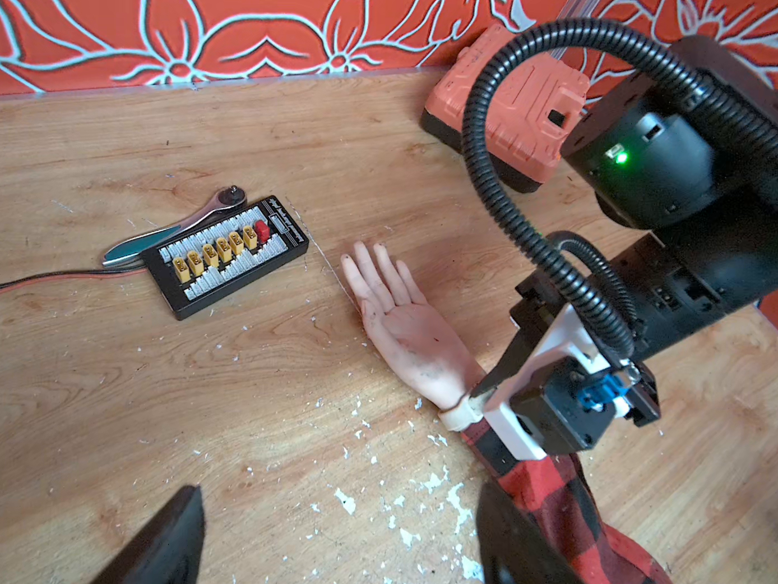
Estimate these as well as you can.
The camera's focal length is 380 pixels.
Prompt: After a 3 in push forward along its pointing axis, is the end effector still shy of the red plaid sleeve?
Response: Yep.

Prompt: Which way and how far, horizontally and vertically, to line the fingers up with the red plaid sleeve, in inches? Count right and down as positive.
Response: [+7.9, +7.9]

